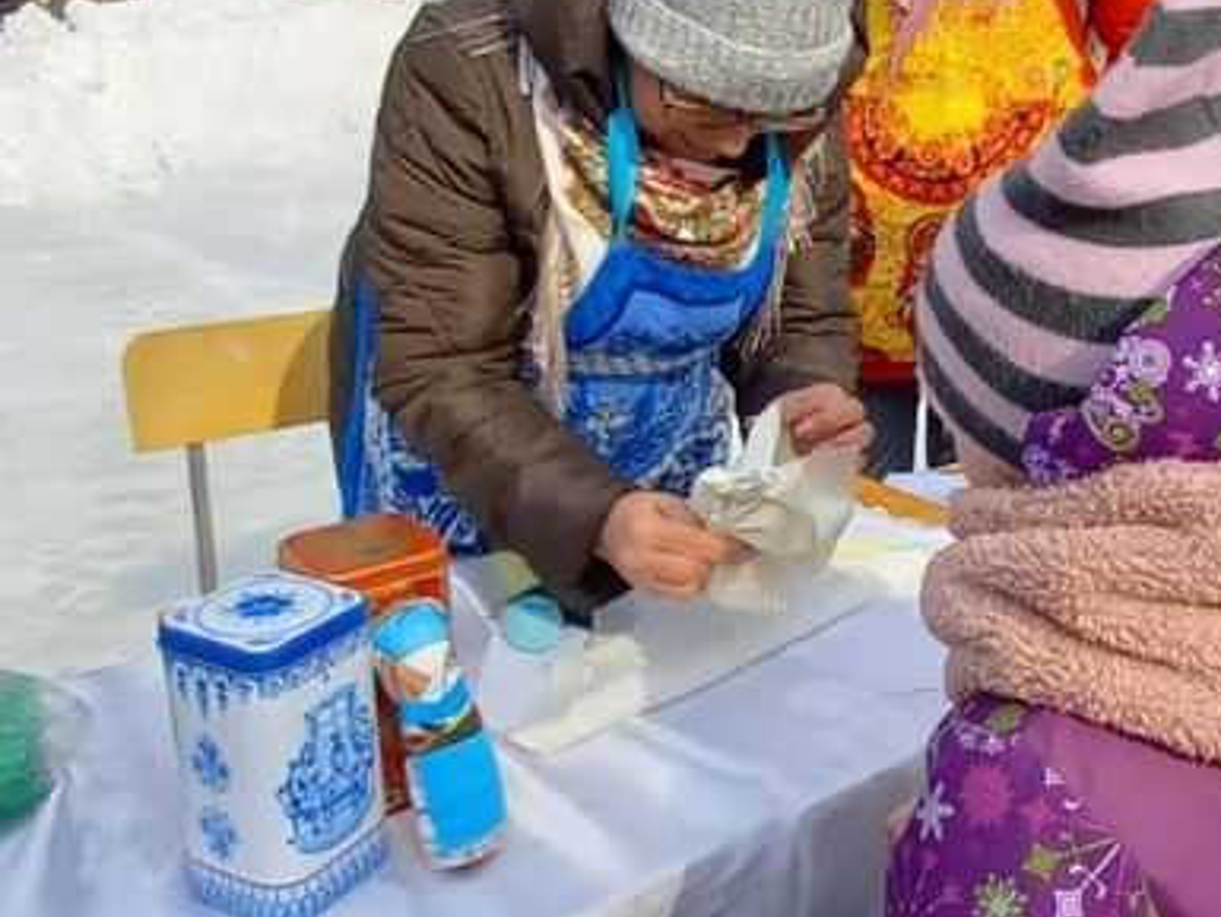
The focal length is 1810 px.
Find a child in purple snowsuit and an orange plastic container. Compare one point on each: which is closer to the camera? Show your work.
Child in purple snowsuit: at (1121, 820), depth ≈ 80.5 cm
Orange plastic container: at (382, 588), depth ≈ 107.3 cm
Comparison: 80.5 < 107.3
Closer: child in purple snowsuit
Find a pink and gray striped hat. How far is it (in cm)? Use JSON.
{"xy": [1105, 207], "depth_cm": 83.3}
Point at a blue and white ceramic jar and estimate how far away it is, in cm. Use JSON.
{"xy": [274, 744], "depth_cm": 94.9}
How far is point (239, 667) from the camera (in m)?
0.922
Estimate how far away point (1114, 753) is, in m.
0.811
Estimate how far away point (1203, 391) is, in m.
0.794
